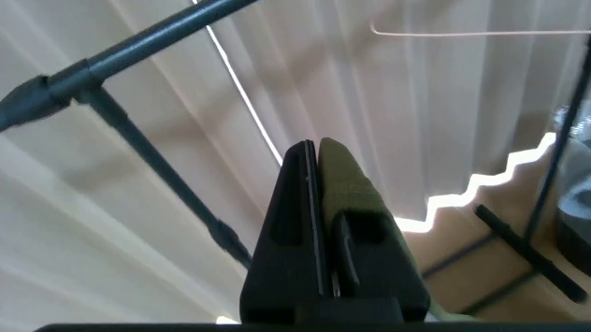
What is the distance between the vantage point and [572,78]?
0.985m

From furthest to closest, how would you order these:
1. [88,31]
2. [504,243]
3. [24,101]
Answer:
[504,243]
[88,31]
[24,101]

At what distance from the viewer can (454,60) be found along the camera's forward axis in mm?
793

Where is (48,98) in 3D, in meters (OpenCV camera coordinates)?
(-0.218, -0.059, 0.263)

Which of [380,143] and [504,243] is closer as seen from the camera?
[380,143]

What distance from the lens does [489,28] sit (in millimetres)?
767

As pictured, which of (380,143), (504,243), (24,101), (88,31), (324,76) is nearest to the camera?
(24,101)

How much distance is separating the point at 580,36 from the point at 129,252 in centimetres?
141.7

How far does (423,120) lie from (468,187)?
0.486m

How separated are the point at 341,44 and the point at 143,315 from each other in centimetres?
102.6

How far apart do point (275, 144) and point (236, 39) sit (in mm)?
270

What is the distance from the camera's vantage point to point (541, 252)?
3.321 ft

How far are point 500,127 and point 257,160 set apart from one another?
843mm

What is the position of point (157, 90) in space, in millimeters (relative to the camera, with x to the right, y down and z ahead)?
(-264, -145, 575)

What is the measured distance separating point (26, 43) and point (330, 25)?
1.728 ft

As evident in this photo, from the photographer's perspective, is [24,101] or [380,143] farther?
[380,143]

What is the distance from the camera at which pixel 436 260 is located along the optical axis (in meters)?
1.094

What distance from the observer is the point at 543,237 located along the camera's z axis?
1030mm

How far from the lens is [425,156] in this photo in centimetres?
99.6

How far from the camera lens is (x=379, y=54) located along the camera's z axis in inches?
27.84

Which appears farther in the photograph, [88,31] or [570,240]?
[570,240]

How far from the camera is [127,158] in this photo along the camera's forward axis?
641 mm

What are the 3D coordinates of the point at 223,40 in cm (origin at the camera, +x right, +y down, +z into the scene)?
(-13.6, -23.6, 56.9)
